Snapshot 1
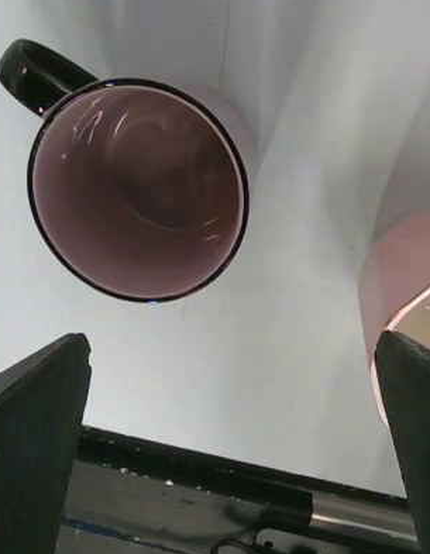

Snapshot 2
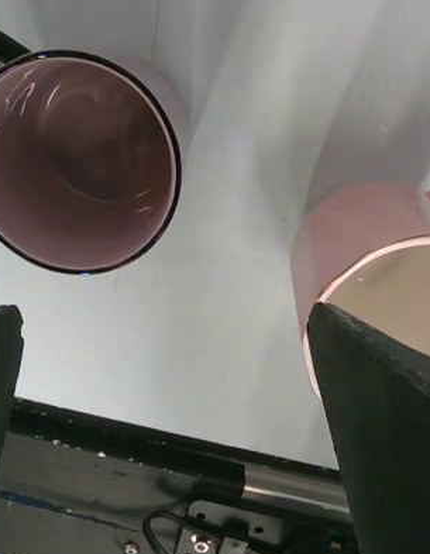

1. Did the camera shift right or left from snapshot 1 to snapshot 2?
right
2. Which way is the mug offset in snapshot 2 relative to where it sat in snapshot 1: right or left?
left
